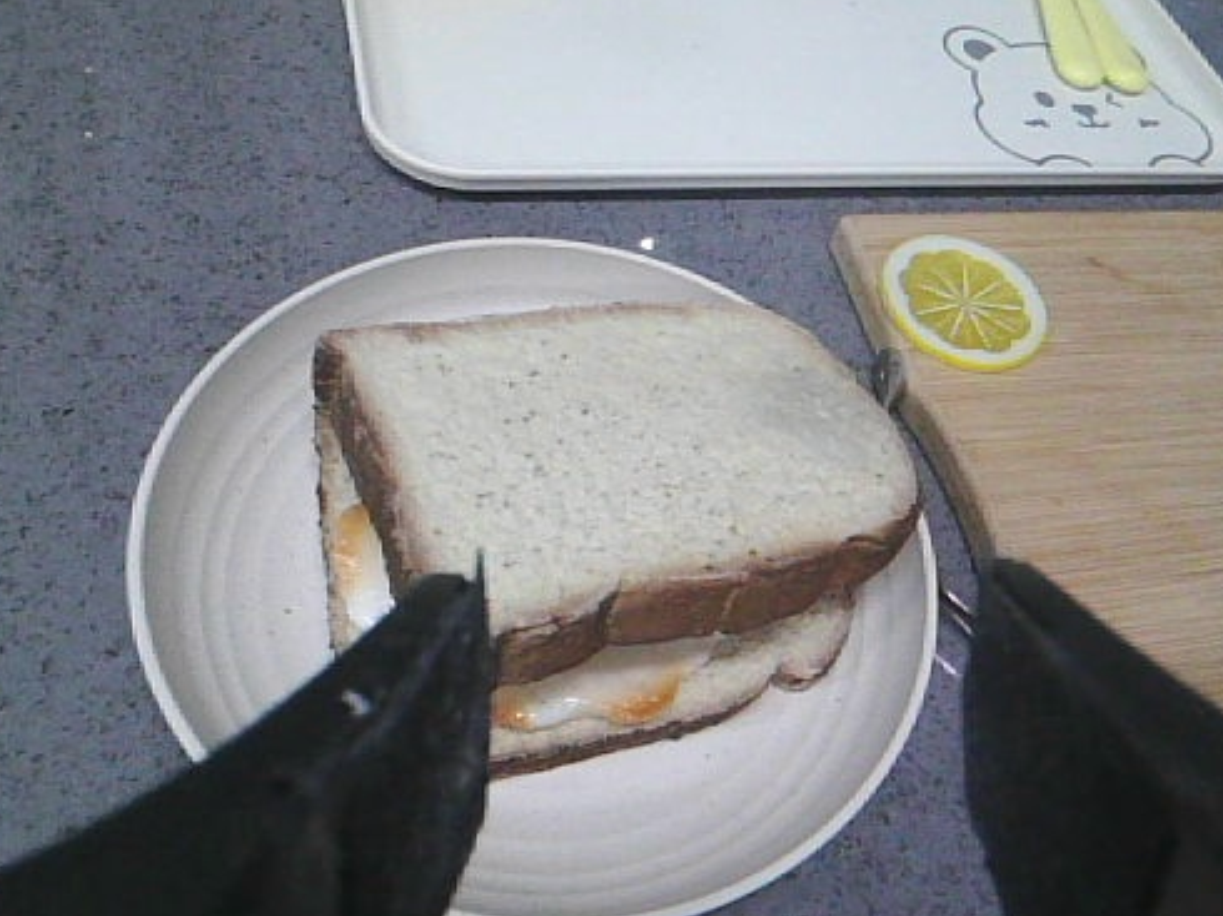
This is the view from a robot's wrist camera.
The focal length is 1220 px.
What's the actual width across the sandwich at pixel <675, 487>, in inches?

5.7 in

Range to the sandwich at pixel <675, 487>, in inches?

Estimated at 11.5 in.

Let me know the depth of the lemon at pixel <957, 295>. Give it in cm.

Its depth is about 41.1 cm.

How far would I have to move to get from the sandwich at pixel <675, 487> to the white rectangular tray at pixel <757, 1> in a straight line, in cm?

Just about 30.5 cm.

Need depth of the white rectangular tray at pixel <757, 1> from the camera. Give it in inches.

Depth: 20.9 in.

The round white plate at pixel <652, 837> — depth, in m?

The depth is 0.282 m.

